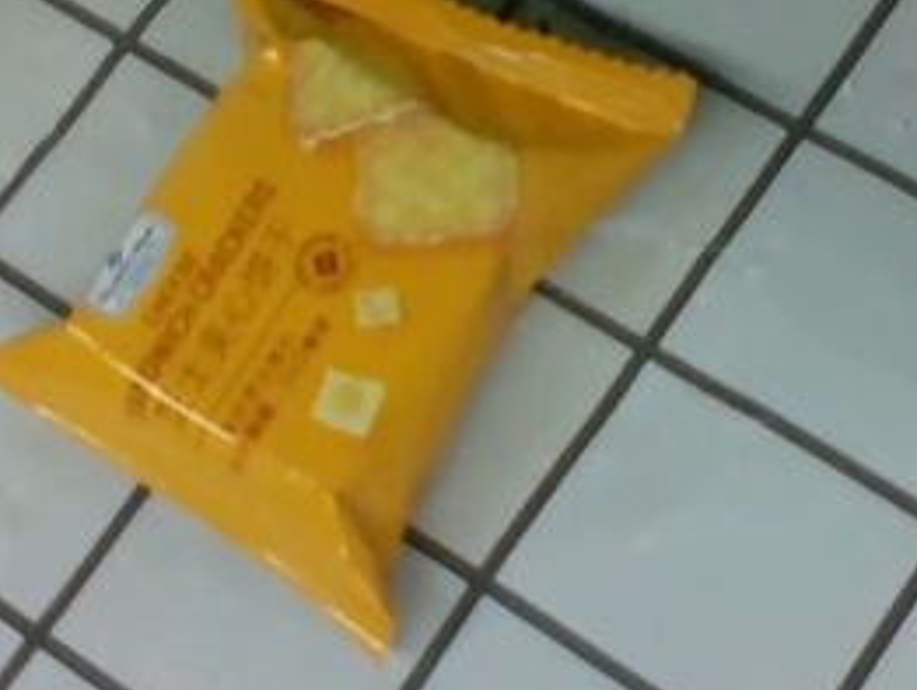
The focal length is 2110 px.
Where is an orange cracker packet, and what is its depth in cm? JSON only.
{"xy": [278, 345], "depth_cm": 26.8}
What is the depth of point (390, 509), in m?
0.271
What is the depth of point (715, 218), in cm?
29.3
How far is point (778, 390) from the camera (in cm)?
28.2
